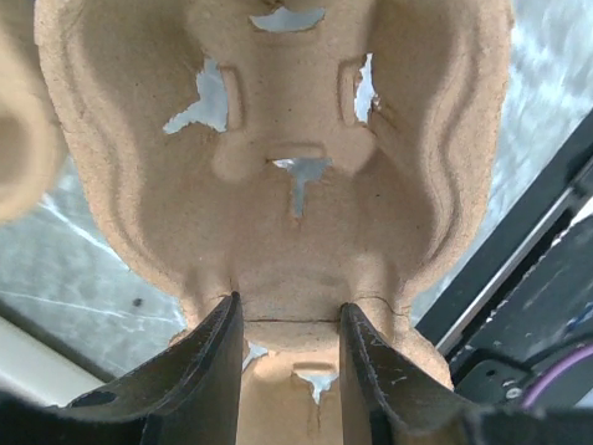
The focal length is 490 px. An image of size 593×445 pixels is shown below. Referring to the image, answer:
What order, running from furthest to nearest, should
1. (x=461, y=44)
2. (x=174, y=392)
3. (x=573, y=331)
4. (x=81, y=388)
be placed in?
(x=573, y=331) → (x=81, y=388) → (x=461, y=44) → (x=174, y=392)

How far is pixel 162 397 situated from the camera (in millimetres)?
77

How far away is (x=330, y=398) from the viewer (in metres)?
0.213

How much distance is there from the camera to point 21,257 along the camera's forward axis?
10.01 inches

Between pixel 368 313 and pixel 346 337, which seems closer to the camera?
pixel 346 337

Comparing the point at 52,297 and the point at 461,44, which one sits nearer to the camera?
the point at 461,44

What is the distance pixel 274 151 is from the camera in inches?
6.41

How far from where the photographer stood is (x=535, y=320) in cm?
31.4

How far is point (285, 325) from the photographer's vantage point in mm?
146

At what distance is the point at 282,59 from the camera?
148 mm

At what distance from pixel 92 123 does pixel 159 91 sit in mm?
23

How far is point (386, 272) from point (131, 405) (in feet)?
0.286

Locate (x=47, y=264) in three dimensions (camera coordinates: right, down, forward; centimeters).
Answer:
(-13.0, 2.2, 25.8)

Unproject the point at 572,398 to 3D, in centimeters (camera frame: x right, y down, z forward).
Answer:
(21.2, 13.5, 35.5)

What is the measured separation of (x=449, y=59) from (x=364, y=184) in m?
0.056

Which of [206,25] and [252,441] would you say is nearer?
[206,25]

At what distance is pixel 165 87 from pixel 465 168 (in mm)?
83

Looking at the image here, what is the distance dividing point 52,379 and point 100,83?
0.211 metres

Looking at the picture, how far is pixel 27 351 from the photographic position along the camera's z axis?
261 mm

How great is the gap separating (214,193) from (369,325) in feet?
0.227

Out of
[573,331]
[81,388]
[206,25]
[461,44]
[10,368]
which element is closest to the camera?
[461,44]

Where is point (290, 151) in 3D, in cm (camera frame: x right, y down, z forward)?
(-0.2, -2.3, 16.2)

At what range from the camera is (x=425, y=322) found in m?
0.310
